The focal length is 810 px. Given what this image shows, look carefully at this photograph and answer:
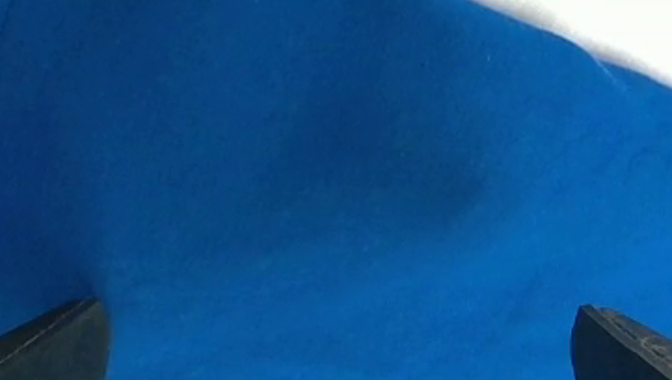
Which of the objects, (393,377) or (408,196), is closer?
(408,196)

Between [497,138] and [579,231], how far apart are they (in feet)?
0.128

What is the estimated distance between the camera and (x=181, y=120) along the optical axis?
146mm

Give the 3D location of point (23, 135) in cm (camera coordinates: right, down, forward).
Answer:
(-5.2, -0.9, 13.6)

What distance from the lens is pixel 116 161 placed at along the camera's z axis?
5.68 inches

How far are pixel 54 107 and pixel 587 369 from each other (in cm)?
10.3

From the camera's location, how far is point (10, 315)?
148 mm

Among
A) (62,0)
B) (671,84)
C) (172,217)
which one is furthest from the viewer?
(671,84)

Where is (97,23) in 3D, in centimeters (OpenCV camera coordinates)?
(-3.9, -2.7, 13.3)

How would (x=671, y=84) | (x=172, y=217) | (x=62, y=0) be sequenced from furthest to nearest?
1. (x=671, y=84)
2. (x=172, y=217)
3. (x=62, y=0)

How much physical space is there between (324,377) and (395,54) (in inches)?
3.00

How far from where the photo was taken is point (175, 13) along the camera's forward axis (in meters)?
0.137

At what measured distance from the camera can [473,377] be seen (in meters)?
0.204

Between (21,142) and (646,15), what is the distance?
134mm

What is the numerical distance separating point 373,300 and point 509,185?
41mm

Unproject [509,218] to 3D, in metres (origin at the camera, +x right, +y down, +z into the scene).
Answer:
(0.040, 0.007, 0.186)

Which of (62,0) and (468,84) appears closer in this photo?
(62,0)

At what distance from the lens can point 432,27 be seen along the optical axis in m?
0.158

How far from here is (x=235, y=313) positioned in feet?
0.553

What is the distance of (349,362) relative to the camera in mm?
186

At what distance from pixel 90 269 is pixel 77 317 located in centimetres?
1.7

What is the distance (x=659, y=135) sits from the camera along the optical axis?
192 mm

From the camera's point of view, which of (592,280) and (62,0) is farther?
(592,280)
